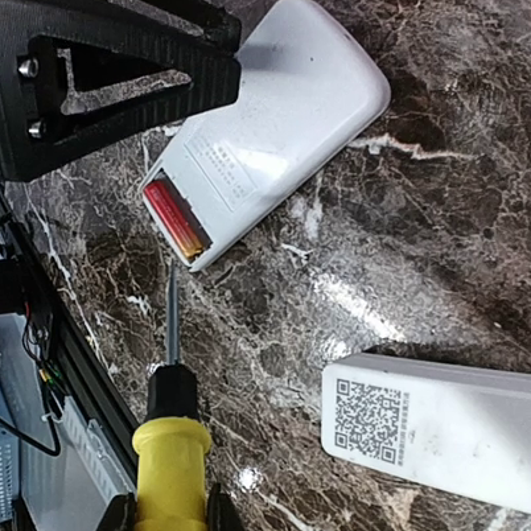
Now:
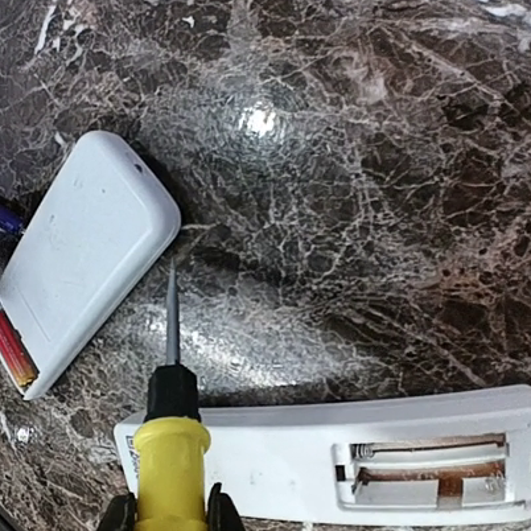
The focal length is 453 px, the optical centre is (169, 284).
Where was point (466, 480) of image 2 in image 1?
out of view
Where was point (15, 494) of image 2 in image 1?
hidden
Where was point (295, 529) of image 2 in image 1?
[485, 518]
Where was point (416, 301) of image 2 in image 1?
out of view
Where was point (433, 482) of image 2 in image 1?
out of view
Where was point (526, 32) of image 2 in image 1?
out of view
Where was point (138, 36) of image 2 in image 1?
out of view
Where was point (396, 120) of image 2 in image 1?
out of view
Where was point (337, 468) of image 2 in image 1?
out of view
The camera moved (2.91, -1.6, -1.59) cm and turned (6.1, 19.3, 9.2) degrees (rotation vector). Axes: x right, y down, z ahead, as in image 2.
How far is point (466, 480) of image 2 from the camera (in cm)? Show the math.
Same point in image 1: out of view, so can't triangulate
Estimated depth ≈ 10.3 cm
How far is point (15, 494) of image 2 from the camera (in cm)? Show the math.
Same point in image 1: hidden, so can't triangulate
Estimated depth ≈ 27.3 cm
